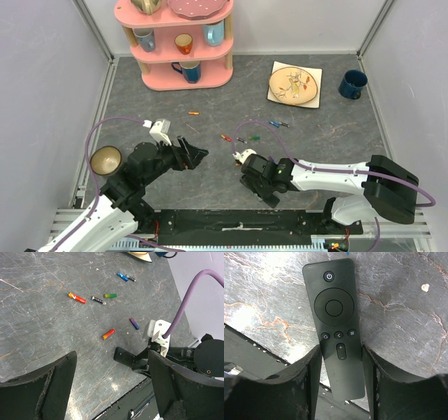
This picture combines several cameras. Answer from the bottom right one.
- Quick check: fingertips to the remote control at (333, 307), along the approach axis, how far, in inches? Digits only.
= 0.4
